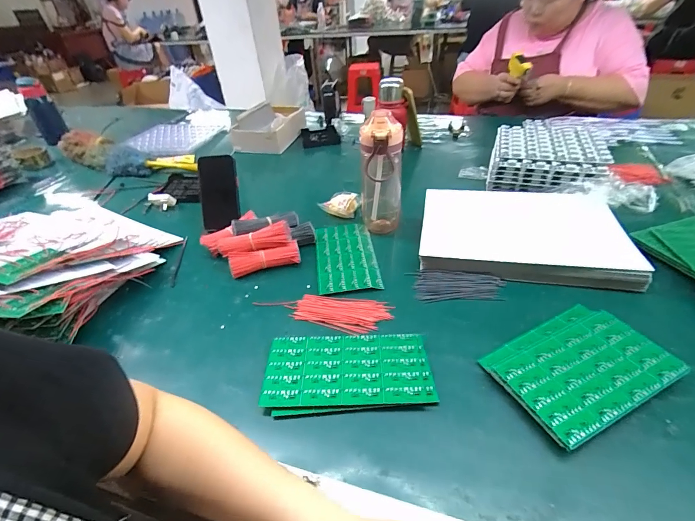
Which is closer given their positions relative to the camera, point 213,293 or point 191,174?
point 213,293

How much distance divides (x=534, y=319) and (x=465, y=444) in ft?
0.696

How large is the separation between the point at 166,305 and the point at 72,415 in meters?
0.377

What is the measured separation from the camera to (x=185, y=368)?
0.468 meters

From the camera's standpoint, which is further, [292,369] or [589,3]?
[589,3]

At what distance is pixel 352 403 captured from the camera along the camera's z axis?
410 millimetres

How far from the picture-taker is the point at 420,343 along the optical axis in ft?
1.559

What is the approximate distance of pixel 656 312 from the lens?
0.497m

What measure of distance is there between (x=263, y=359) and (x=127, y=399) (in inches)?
7.69

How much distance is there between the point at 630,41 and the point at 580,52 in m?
0.125

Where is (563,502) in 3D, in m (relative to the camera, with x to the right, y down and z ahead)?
(0.202, 0.227, 0.335)

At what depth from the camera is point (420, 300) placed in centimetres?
54.3

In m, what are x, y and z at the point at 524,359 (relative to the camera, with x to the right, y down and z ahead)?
(0.212, 0.118, 0.427)

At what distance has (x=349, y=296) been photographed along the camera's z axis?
1.837 ft

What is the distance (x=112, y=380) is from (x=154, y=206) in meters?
0.656

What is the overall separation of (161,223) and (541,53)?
1.231m

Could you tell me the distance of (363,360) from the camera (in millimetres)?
452

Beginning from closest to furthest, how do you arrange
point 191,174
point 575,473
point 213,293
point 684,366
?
point 575,473, point 684,366, point 213,293, point 191,174

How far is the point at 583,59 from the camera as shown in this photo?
1110 millimetres

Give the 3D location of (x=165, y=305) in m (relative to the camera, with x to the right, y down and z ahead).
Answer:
(-0.291, 0.073, 0.572)

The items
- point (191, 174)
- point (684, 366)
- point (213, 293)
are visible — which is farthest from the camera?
point (191, 174)

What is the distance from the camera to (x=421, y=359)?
452 mm

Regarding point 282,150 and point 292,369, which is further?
point 282,150
